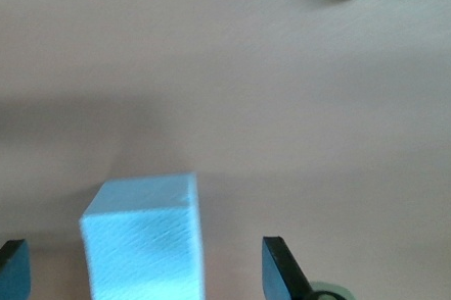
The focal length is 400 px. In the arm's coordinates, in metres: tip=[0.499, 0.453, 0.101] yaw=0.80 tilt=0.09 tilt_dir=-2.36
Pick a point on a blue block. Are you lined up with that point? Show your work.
Blue block: pixel (145, 258)
Spot straight below the gripper: (158, 205)
Error right in the picture ~ -0.006 m
Error up in the picture ~ -0.028 m
Picture right, in the arm's axes = (cos(yaw), sin(yaw)) = (cos(0.80), sin(0.80)) = (0.697, 0.717)
Picture up, in the arm's axes = (-sin(yaw), cos(yaw)) = (-0.717, 0.697)
Move = error right * picture right + error up * picture up = -0.006 * (0.697, 0.717) + (-0.028) * (-0.717, 0.697) = (0.016, -0.024) m
Target = tip + move = (0.499, 0.453) + (0.016, -0.024) = (0.515, 0.429) m
Distance to move = sqrt(0.016**2 + (-0.024)**2) = 0.029 m
Lined up (within 0.02 m)? 0.029 >= 0.02, so no
